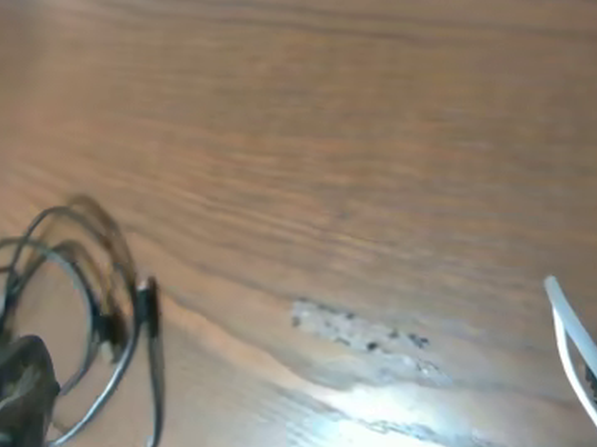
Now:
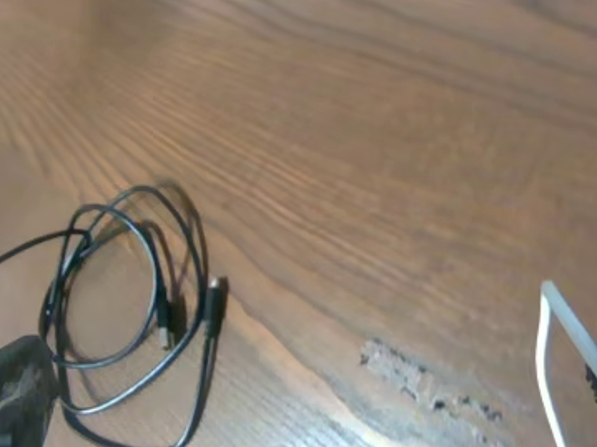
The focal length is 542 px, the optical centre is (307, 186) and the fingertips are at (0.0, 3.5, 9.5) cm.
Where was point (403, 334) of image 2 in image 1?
[325, 287]
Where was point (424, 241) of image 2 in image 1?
[325, 192]
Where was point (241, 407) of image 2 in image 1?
[198, 398]
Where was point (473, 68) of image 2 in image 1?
[334, 8]
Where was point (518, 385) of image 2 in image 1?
[437, 307]
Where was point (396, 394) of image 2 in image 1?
[332, 346]
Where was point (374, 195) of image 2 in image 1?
[271, 158]
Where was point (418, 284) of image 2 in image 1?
[328, 235]
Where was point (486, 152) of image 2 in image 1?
[363, 88]
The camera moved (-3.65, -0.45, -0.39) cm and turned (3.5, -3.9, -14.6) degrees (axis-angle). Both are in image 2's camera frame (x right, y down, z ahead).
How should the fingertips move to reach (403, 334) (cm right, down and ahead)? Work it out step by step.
Same point in image 1: (325, 287)
Lens distortion: small
With the camera's turn undone = (325, 287) rotated by (-3.5, 3.9, 14.6) degrees = (331, 328)
Parallax in x = 331 - 403 = -72 px
Pixels from centre = 331 - 307 = 24 px
Depth = (focal length * move right - pixels from centre * move ahead) / parallax = (542 * (-3.65) - 24 * (-0.39)) / (-72) = (-1978.3 - (-9.36)) / (-72) = -1968.94 / (-72) = 27.3 cm
Right of the camera = (x - centre x) * depth / focal length = (403 - 307) * 27.3 / 542 = 4.8 cm
Down from the camera = (y - centre y) * depth / focal length = (334 - 186) * 27.3 / 542 = 7.5 cm
Offset = (right, down, depth) - fingertips = (4.8, 7.5, 27.3) - (0.0, 3.5, 9.5) = (4.8, 4.0, 17.8) cm
Between the fingers? no
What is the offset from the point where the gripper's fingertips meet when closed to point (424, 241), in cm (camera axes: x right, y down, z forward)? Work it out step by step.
Same point in image 1: (325, 192)
Lens distortion: small
With the camera's turn undone = (325, 192) rotated by (-3.5, 3.9, 14.6) degrees = (355, 234)
Parallax in x = 355 - 424 = -69 px
Pixels from centre = 355 - 307 = 48 px
Depth = (focal length * move right - pixels from centre * move ahead) / parallax = (542 * (-3.65) - 48 * (-0.39)) / (-69) = (-1978.3 - (-18.72)) / (-69) = -1959.58 / (-69) = 28.4 cm
Right of the camera = (x - centre x) * depth / focal length = (424 - 307) * 28.4 / 542 = 6.1 cm
Down from the camera = (y - centre y) * depth / focal length = (241 - 186) * 28.4 / 542 = 2.9 cm
Offset = (right, down, depth) - fingertips = (6.1, 2.9, 28.4) - (0.0, 3.5, 9.5) = (6.1, -0.6, 18.9) cm
Between the fingers? no
